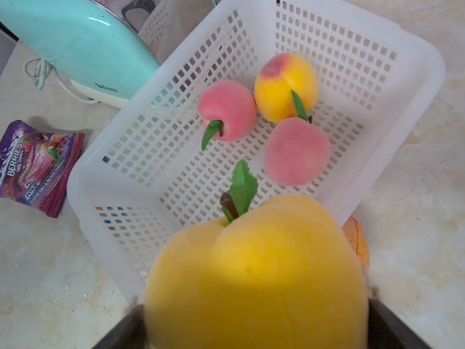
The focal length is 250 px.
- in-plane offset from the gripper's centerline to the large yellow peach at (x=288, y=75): right: 3.4 cm, up: 5.8 cm
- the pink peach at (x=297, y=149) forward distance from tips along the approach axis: 18.9 cm
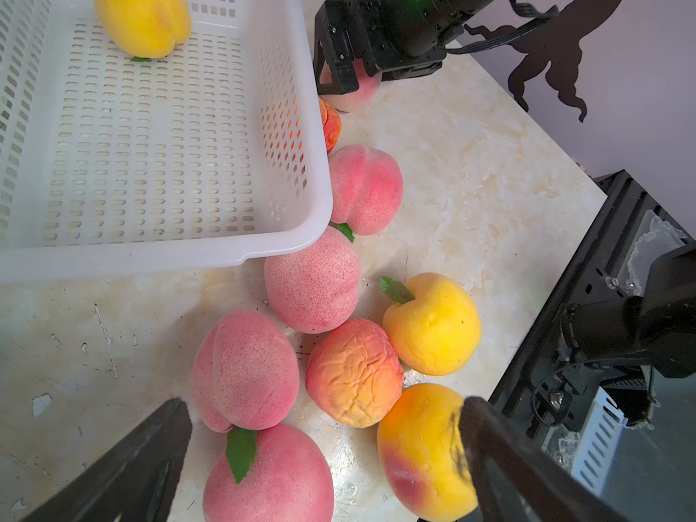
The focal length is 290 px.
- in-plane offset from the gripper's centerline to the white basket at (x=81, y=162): left: 21.4 cm, up: 3.7 cm
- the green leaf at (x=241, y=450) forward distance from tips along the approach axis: 4.1 cm
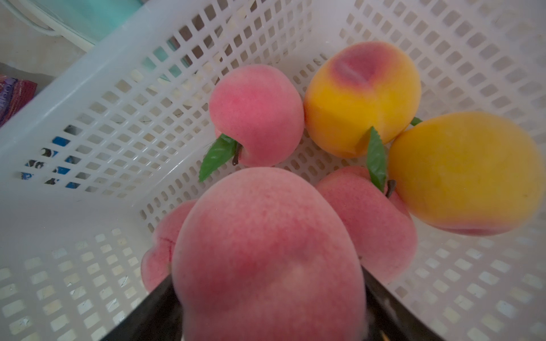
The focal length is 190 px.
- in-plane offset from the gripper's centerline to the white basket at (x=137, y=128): left: 10.7 cm, up: 4.3 cm
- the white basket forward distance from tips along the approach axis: 8.8 cm
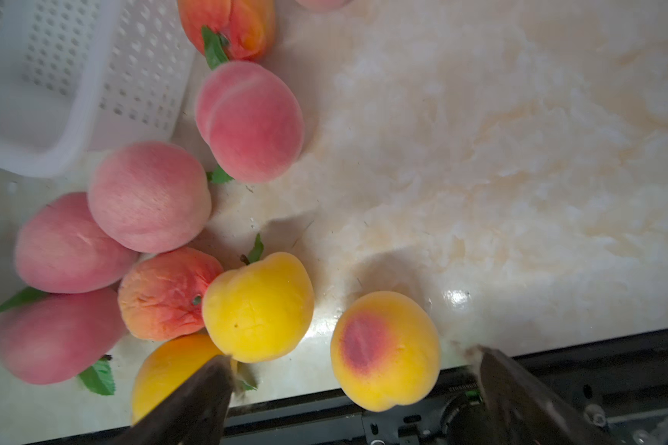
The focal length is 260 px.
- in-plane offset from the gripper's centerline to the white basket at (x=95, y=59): left: 15.2 cm, up: 10.0 cm
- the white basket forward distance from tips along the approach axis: 10.7 cm
